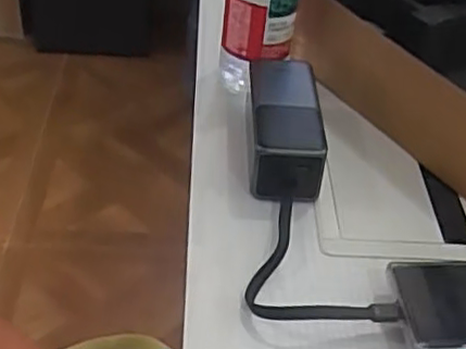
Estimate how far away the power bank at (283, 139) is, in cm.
56.5
